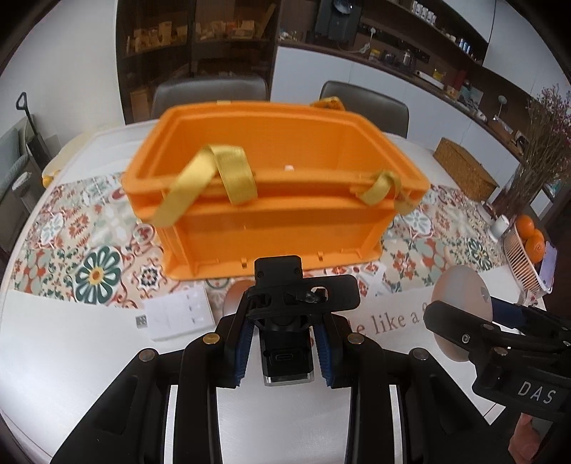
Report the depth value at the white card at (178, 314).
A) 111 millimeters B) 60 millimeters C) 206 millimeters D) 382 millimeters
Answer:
C
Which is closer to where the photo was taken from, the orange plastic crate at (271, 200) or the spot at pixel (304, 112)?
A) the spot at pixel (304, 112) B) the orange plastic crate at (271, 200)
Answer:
B
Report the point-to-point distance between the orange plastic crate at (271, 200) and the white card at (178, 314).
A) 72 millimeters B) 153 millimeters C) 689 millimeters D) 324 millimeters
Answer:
B
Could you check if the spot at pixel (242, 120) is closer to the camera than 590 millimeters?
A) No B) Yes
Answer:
B
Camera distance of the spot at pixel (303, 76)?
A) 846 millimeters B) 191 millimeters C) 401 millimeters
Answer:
A
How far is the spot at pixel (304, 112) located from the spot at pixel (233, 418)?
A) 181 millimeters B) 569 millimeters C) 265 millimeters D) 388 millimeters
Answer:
D
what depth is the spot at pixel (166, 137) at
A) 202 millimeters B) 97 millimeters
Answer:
A
